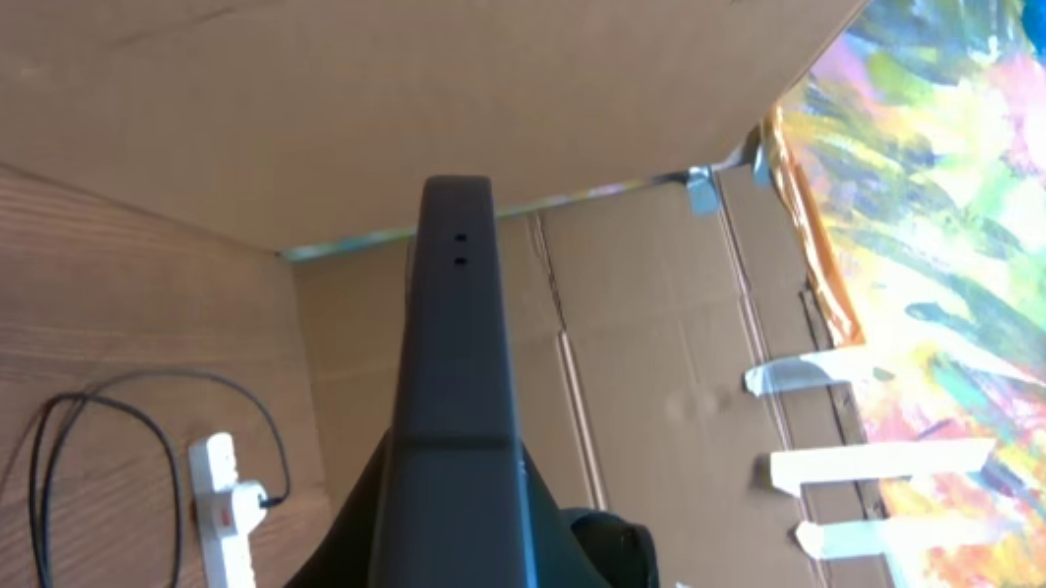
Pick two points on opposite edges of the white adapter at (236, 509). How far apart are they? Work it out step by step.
True span ≈ 6.8 cm
Edge pixels: (196, 515), (262, 506)
Span in the image = √((262 - 196)² + (515 - 506)²) = 67 px
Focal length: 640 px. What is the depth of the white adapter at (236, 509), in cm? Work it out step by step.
Distance from the camera = focal length × true span / span in the image = 640 × 6.8 / 67 = 65.0 cm
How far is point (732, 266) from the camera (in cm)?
104.0
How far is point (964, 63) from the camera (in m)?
1.063
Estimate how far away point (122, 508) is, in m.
0.570
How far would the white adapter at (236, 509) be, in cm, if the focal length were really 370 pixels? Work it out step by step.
Distance from the camera = focal length × true span / span in the image = 370 × 6.8 / 67 = 37.6 cm
